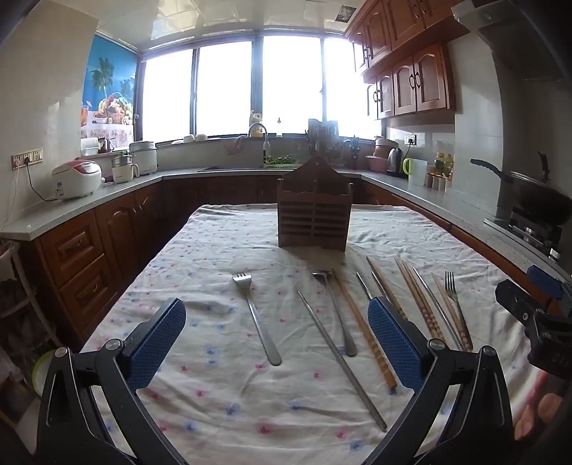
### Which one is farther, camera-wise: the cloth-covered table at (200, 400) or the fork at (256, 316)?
the fork

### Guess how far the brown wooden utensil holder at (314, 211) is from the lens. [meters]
about 0.419 m

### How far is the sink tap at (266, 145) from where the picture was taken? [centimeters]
about 172.4 cm

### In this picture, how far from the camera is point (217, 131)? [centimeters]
about 199.0 cm

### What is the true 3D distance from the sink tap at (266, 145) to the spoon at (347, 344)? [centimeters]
about 174.1 cm

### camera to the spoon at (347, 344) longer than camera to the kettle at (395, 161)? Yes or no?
no

